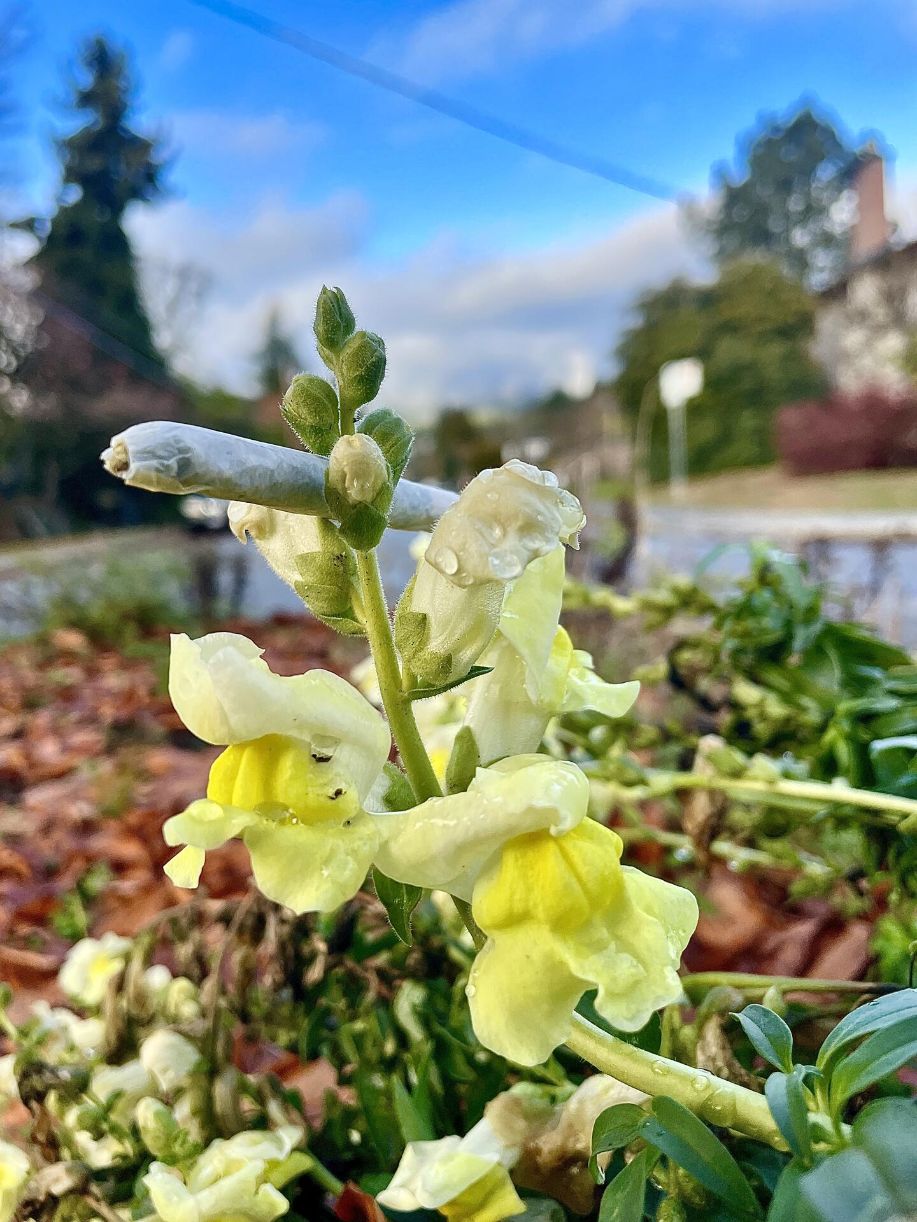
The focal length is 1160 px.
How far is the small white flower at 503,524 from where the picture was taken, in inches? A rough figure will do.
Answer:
I'd say 7 inches.
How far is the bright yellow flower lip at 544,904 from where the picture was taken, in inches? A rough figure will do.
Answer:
I'd say 7 inches.
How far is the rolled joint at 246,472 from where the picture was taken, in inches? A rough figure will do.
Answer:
I'd say 6 inches.
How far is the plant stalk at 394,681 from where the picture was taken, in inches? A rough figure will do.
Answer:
I'd say 7 inches.
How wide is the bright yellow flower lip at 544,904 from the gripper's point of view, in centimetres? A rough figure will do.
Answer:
3 centimetres wide.
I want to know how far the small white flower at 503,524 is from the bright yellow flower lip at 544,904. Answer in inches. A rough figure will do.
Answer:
Roughly 2 inches in a straight line.
